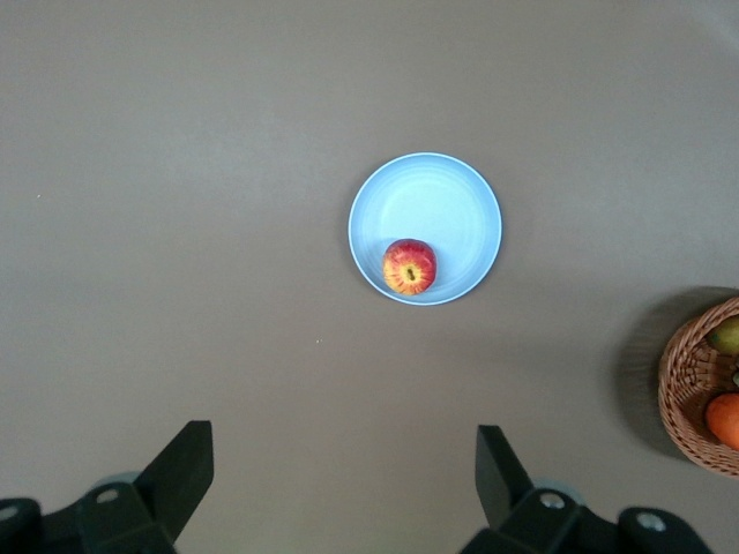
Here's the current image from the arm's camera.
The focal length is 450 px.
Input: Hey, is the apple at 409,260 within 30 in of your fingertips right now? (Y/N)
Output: Y
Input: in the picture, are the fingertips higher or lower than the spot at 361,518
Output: higher
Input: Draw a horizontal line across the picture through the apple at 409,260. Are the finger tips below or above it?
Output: below
